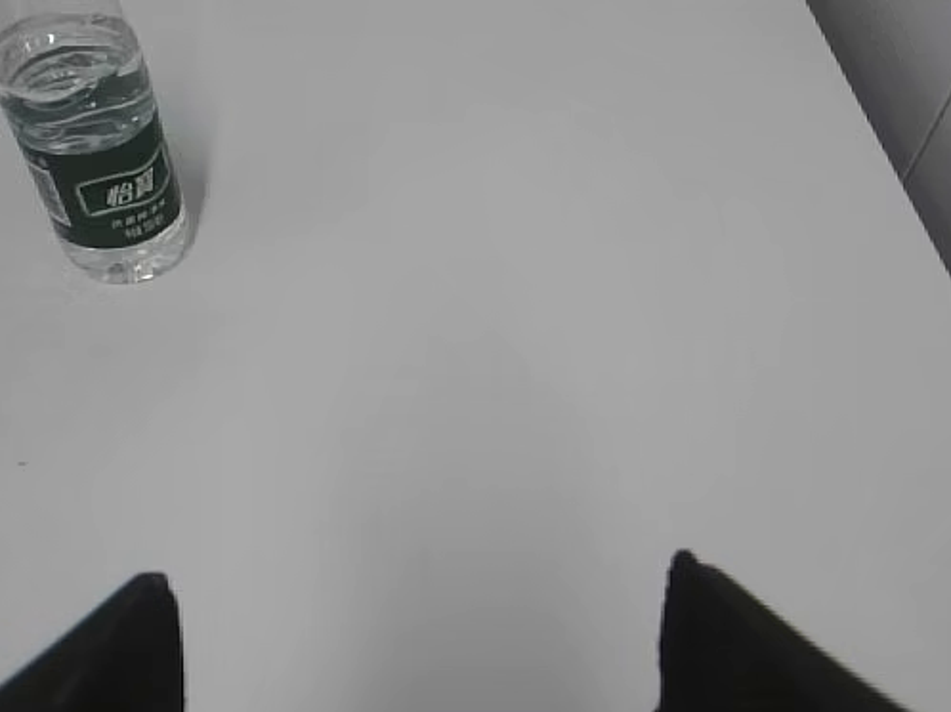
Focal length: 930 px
Prompt: What's the distance from the claw tips to the bottle at (102, 161)?
Response: Something like 325mm.

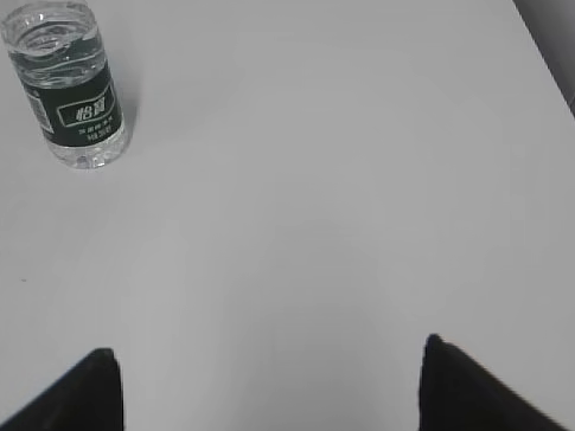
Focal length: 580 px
Prompt: What's the distance from the claw tips to the bottle at (68, 87)?
Response: Something like 323mm.

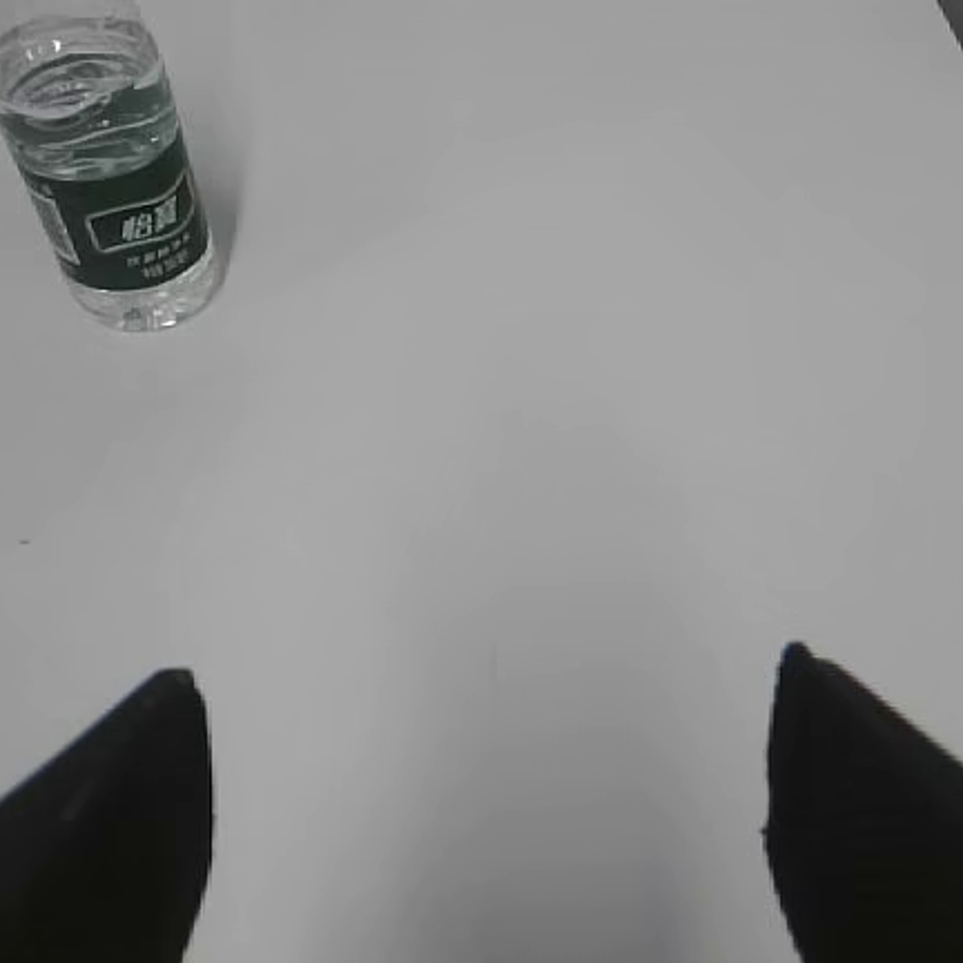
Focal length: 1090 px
Prompt: What's the distance from the claw tips to the bottle at (105, 166)?
Response: Something like 322mm.

